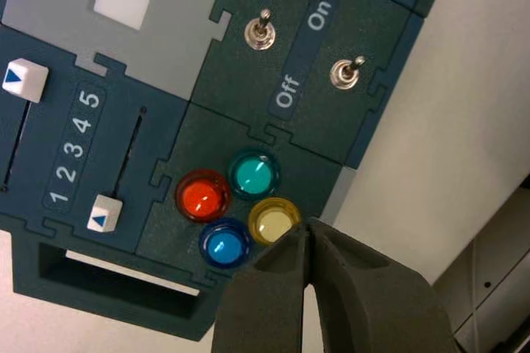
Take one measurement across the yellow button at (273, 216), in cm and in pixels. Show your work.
Physical span: about 3.3 cm
Endpoints: (250, 233), (293, 203)
Span in pixels = sqrt((293 - 250)^2 + (233 - 203)^2) = 52 px
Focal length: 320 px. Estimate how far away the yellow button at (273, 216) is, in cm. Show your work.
Distance from the camera = focal length * physical span / span in pixels = 320 * 3.3 / 52 = 20.3 cm
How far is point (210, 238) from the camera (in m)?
0.192
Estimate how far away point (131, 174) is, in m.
0.184
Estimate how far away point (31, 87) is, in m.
0.160
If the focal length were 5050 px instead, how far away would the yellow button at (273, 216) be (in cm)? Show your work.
Distance from the camera = focal length * physical span / span in pixels = 5050 * 3.3 / 52 = 320.5 cm
